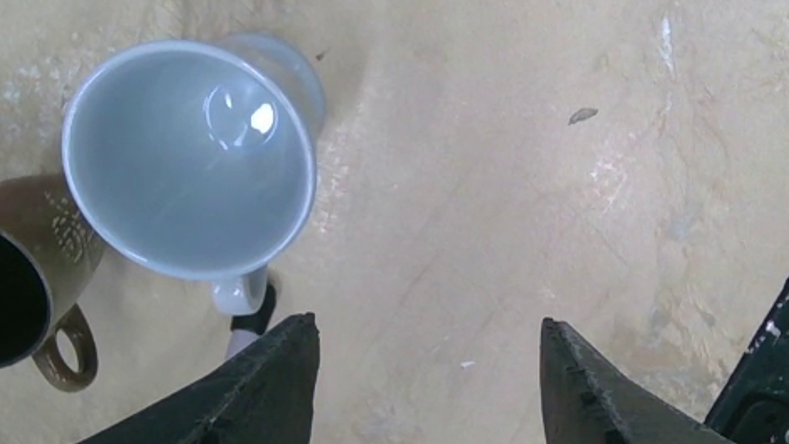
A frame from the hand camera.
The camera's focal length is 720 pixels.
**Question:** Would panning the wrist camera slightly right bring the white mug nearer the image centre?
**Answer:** no

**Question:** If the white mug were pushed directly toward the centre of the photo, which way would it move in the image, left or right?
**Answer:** right

